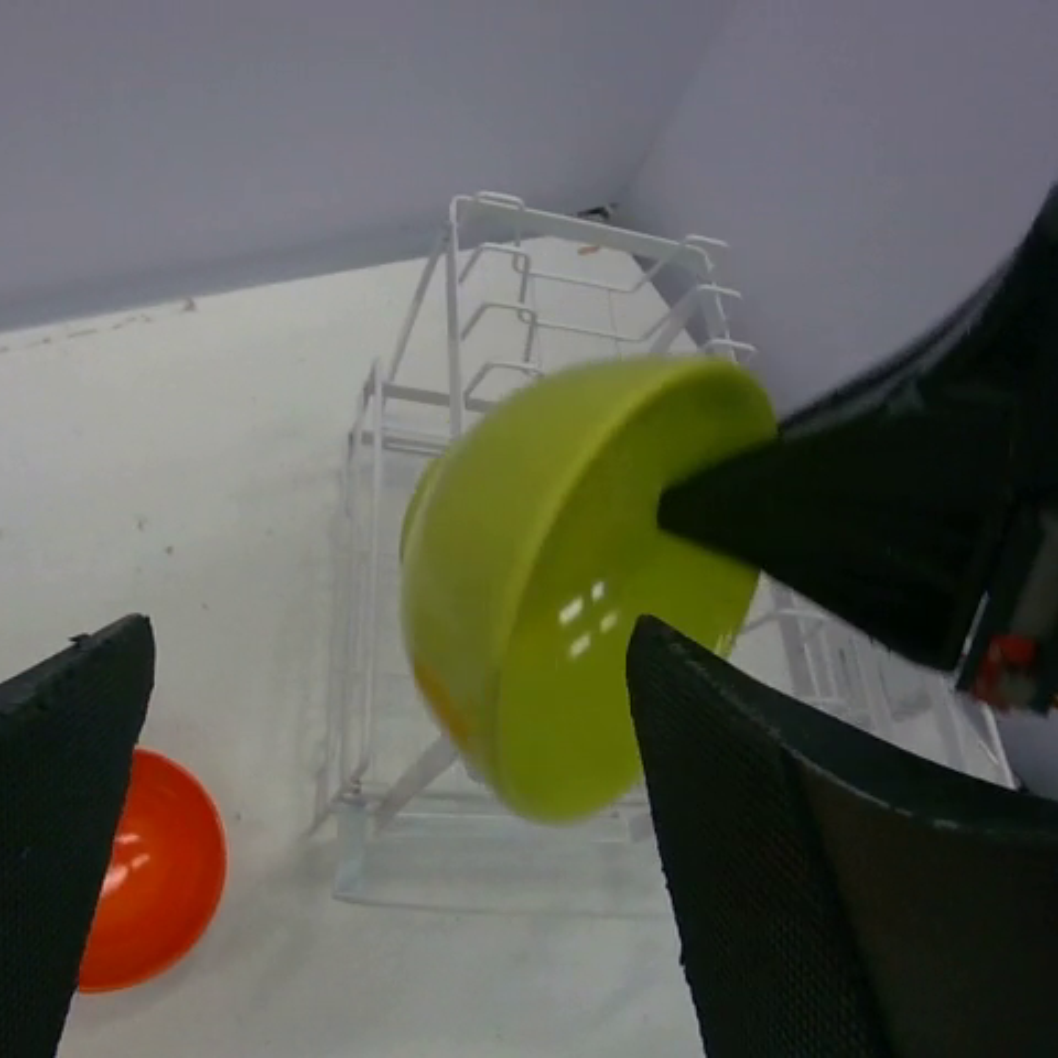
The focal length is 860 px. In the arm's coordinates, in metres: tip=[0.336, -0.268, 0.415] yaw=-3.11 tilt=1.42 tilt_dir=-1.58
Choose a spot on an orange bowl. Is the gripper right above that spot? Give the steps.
Orange bowl: pixel (162, 891)
Where the gripper would land: (222, 959)
Gap right in the image ≈ -0.037 m
Gap up in the image ≈ 0.028 m
Image right, in the arm's axes = (cos(yaw), sin(yaw)) = (cos(-3.11), sin(-3.11)) = (-1.000, -0.032)
Image up, in the arm's axes = (-sin(yaw), cos(yaw)) = (0.032, -1.000)
Move = gap right * image right + gap up * image up = -0.037 * (-1.000, -0.032) + 0.028 * (0.032, -1.000) = (0.038, -0.027) m
Target = tip + move = (0.336, -0.268) + (0.038, -0.027) = (0.374, -0.295) m
Length of the move = sqrt(0.038^2 + (-0.027)^2) = 0.047 m
Lined up (within 0.02 m)? 0.047 >= 0.02, so no
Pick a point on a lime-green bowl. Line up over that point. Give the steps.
Lime-green bowl: pixel (490, 622)
Where the gripper would land: (222, 959)
Gap right in the image ≈ 0.023 m
Gap up in the image ≈ 0.017 m
Image right, in the arm's axes = (cos(yaw), sin(yaw)) = (cos(-3.11), sin(-3.11)) = (-1.000, -0.032)
Image up, in the arm's axes = (-sin(yaw), cos(yaw)) = (0.032, -1.000)
Move = gap right * image right + gap up * image up = 0.023 * (-1.000, -0.032) + 0.017 * (0.032, -1.000) = (-0.022, -0.018) m
Target = tip + move = (0.336, -0.268) + (-0.022, -0.018) = (0.314, -0.286) m
Length of the move = sqrt((-0.022)^2 + (-0.018)^2) = 0.028 m
Lined up before moving (within 0.02 m)? 0.028 >= 0.02, so no
